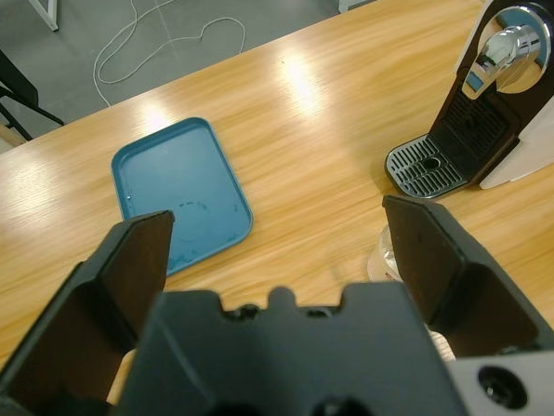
Let me know the depth of the spot at (170, 10). Measure in mm.
=> 1989 mm.
I want to know how far the spot at (185, 207) is from the camera. Measure in mm.
=> 402 mm.
Please identify which of the spot at (386, 323) and the spot at (473, 277) is nearest the camera.
=> The spot at (386, 323).
